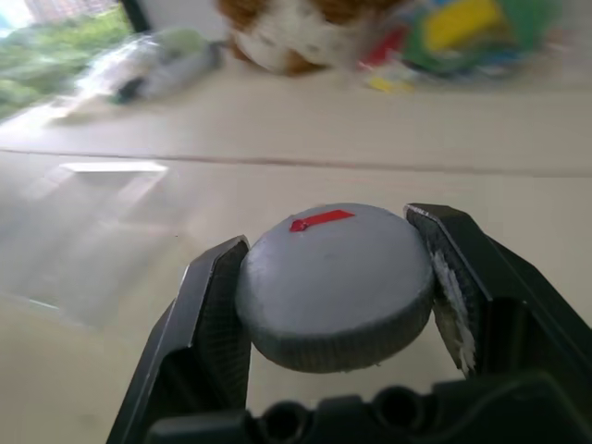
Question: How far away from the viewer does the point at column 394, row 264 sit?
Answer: 7.6 cm

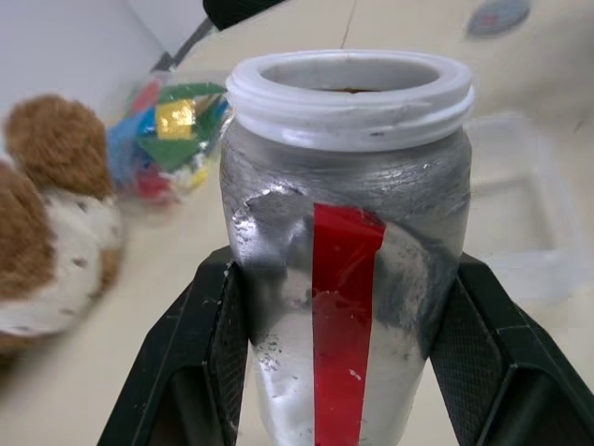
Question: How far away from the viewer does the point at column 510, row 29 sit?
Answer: 32.9 cm

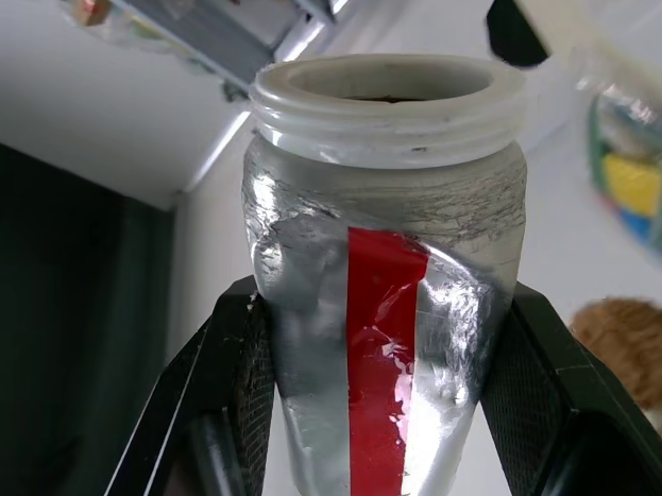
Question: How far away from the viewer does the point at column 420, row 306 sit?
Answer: 6.5 cm

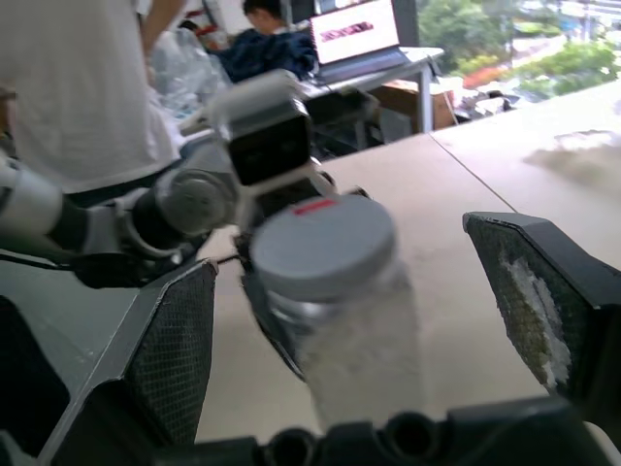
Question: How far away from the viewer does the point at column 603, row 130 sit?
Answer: 49.9 cm

